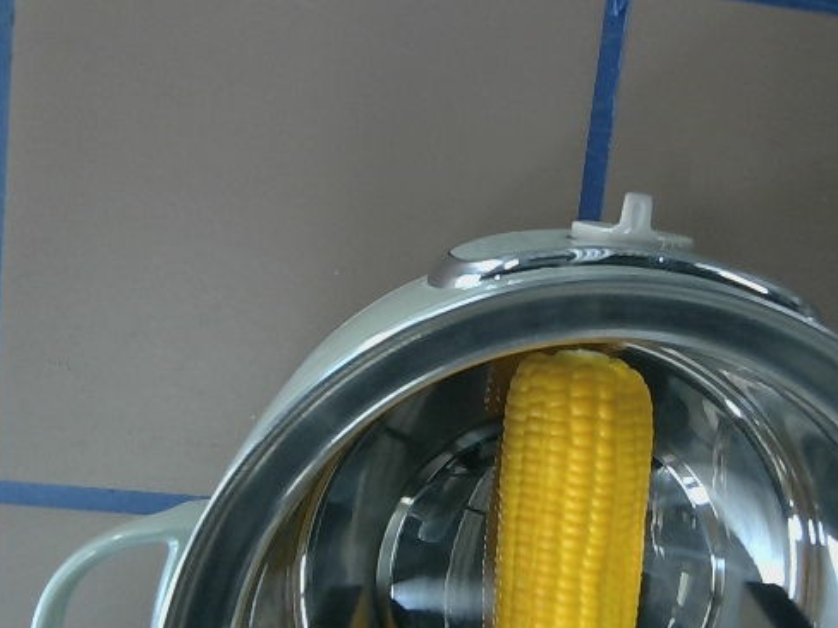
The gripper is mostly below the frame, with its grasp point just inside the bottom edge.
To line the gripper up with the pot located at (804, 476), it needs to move 9.6cm right.
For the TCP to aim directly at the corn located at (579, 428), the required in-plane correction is 1.6cm right and 1.9cm up.
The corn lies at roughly 24.6cm from the camera.
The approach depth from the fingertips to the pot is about 11.1cm.
